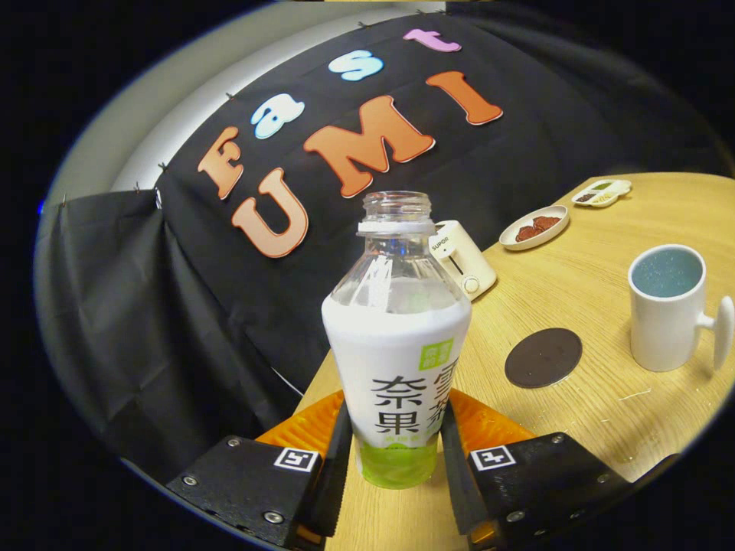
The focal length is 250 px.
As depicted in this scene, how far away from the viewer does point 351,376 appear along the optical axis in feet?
0.296

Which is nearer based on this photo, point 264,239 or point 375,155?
point 375,155

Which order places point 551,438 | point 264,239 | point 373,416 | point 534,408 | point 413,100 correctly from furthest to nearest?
point 264,239 → point 413,100 → point 534,408 → point 373,416 → point 551,438

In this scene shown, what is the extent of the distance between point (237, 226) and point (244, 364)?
1.763 feet

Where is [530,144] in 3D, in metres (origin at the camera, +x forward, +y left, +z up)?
(0.545, -0.477, 0.476)

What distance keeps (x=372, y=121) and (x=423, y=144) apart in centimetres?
17.3

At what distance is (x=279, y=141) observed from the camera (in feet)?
2.213

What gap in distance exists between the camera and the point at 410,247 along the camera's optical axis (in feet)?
0.295

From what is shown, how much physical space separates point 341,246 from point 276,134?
1.662 feet

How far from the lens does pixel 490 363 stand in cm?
23.2

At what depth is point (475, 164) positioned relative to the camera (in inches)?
23.43

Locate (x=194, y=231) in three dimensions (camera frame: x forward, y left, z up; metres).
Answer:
(0.799, 0.683, 0.202)

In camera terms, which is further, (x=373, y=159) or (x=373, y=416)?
(x=373, y=159)

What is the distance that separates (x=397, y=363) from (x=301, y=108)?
2.978 ft

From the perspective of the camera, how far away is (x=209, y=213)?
782 millimetres

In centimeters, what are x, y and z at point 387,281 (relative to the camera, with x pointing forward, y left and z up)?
(8.6, -0.7, -0.2)

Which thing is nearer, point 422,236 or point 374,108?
point 422,236

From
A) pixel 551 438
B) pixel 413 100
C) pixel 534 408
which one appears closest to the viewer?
pixel 551 438

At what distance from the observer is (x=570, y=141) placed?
1.655ft

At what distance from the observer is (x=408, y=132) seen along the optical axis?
1.965ft

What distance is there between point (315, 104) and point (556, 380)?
949mm

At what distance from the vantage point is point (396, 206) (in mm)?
87

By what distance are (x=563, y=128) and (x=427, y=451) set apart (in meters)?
1.007
